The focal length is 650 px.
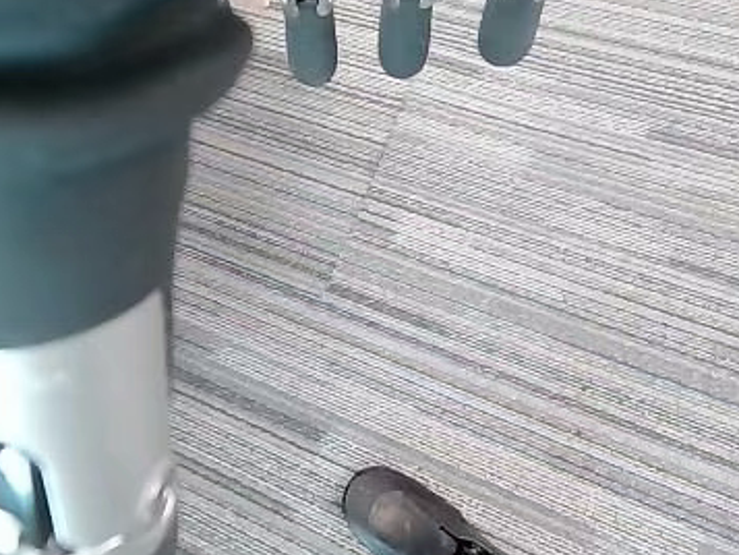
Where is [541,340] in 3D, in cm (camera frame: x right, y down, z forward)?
(14.1, 5.2, 58.4)

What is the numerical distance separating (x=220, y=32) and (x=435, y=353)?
536mm

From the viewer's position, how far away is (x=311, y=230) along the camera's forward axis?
2.026ft

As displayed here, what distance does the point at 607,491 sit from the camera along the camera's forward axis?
1.808 ft

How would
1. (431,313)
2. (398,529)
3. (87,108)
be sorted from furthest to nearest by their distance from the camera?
(431,313)
(398,529)
(87,108)

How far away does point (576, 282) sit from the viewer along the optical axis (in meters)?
0.597

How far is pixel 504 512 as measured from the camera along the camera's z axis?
54.7 centimetres

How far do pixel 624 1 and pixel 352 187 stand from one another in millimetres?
320

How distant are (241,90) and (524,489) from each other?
0.455 m

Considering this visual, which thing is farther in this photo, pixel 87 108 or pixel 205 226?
pixel 205 226

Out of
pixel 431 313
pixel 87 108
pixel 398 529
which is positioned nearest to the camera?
pixel 87 108

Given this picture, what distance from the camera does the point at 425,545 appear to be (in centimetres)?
49.3

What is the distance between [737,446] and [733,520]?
55 mm

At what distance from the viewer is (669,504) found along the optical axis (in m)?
0.549

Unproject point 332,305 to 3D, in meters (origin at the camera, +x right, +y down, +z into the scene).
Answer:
(-0.034, 0.025, 0.596)

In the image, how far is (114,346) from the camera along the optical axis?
0.203 ft

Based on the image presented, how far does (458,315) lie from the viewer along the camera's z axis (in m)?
0.591

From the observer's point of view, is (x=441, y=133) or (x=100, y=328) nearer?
(x=100, y=328)

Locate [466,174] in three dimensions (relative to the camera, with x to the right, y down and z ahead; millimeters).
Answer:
(89, -96, 630)

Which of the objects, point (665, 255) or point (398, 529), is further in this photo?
point (665, 255)

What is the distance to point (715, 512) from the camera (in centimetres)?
54.7

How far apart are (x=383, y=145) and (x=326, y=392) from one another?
9.57 inches

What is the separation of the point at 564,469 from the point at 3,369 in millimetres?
550
